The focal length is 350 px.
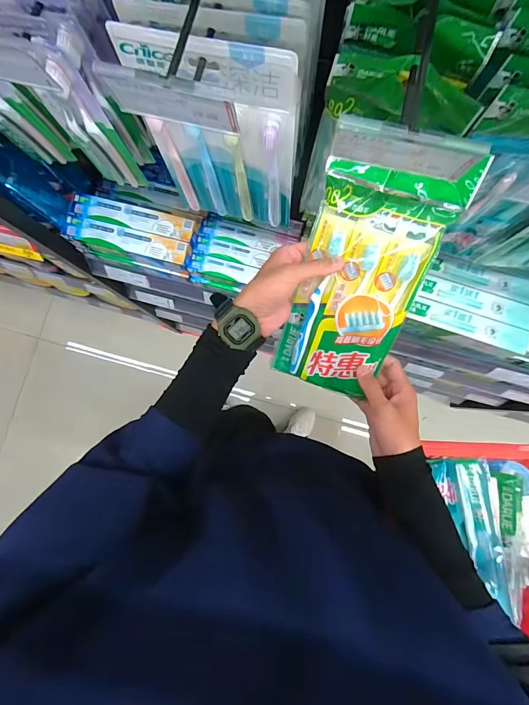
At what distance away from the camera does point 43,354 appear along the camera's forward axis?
150.2cm

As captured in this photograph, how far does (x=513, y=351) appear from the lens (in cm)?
59.0

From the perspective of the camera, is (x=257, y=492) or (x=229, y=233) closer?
(x=257, y=492)

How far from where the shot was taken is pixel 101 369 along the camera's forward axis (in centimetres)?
163.7

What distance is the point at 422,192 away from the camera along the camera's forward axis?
1.084 feet

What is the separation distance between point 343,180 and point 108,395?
158.9 centimetres

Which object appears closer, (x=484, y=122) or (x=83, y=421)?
(x=484, y=122)

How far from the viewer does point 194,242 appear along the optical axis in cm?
64.1

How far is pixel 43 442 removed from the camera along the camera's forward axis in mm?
1491

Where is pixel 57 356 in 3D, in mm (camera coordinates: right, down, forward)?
(-909, 17, 1534)

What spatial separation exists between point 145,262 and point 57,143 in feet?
0.729

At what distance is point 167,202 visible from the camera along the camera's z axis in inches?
27.64

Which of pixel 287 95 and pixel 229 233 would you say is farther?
pixel 229 233

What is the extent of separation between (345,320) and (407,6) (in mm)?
287

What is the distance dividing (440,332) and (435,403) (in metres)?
0.924

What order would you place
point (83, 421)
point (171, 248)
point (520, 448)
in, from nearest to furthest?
1. point (520, 448)
2. point (171, 248)
3. point (83, 421)

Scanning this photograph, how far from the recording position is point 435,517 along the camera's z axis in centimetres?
36.8

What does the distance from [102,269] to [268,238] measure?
1.213ft

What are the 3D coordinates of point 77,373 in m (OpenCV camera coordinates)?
(-0.848, 0.097, 1.582)

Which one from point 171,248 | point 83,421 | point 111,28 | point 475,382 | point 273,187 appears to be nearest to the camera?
point 111,28

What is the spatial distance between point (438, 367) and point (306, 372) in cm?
51.4

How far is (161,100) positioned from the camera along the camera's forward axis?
0.261 metres

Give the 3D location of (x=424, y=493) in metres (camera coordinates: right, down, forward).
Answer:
(0.169, 0.150, 0.371)
